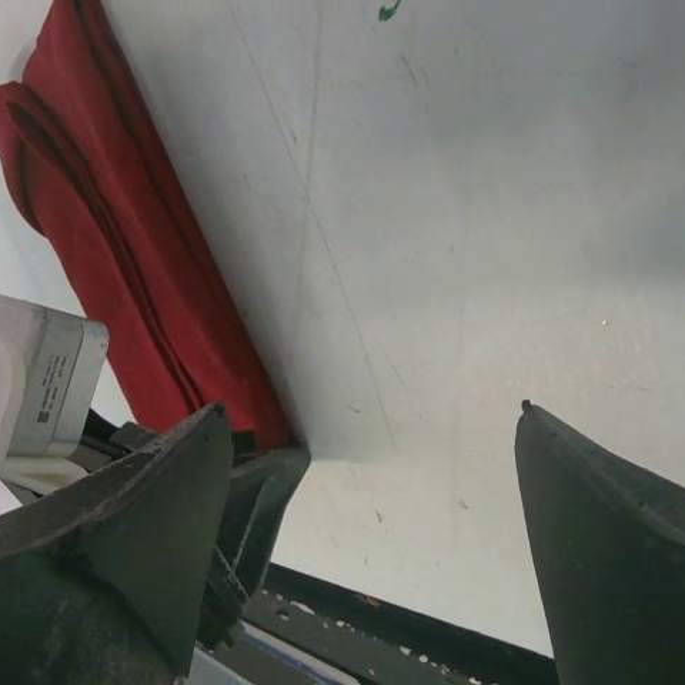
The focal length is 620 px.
- From the tips of the fingers, how far is it to the napkin near [126, 271]? Answer in a sentence.
- Distance is 254 mm.
